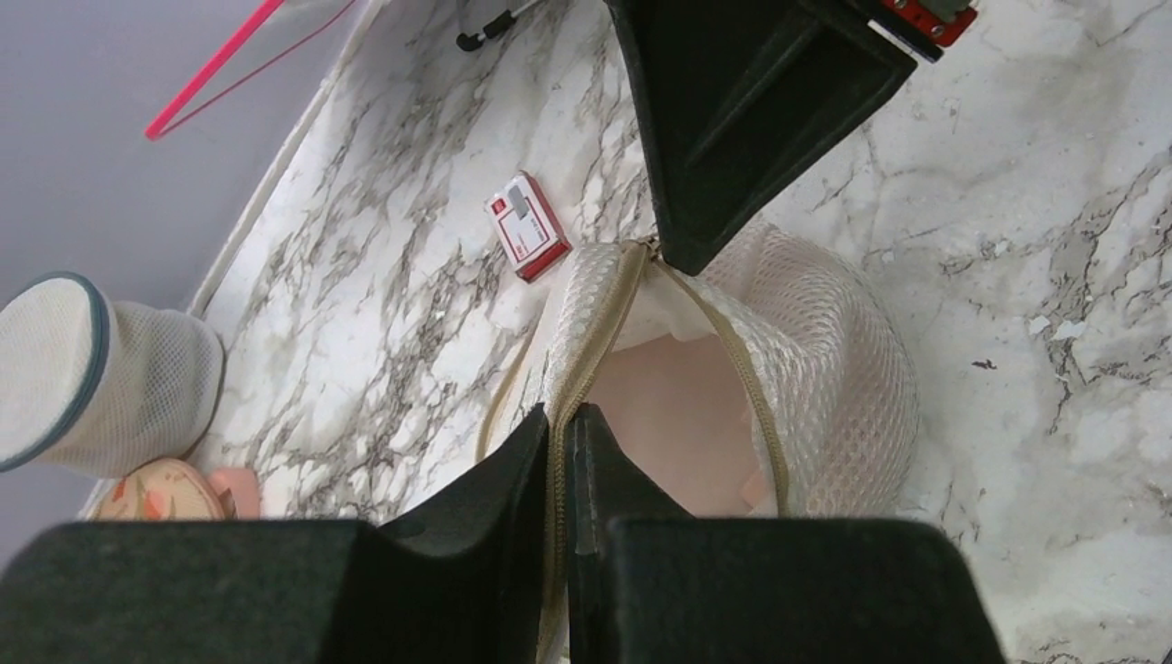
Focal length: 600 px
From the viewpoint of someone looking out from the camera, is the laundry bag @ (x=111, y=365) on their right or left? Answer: left
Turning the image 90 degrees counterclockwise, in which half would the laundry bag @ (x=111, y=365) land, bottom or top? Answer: bottom
